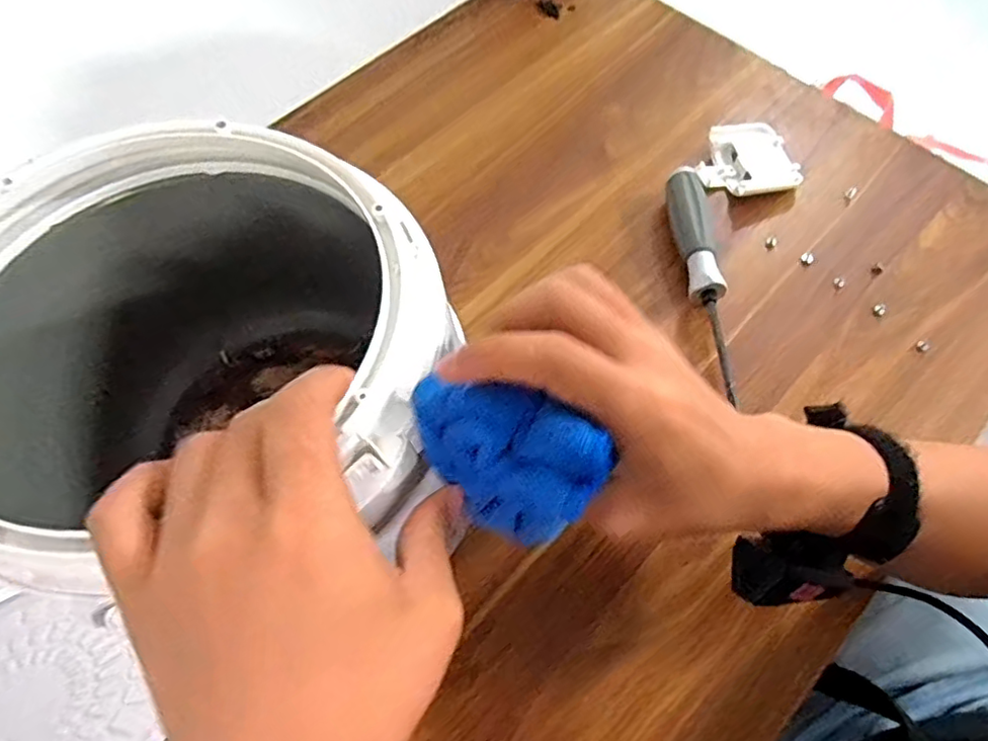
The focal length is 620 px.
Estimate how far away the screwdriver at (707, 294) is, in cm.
45.2
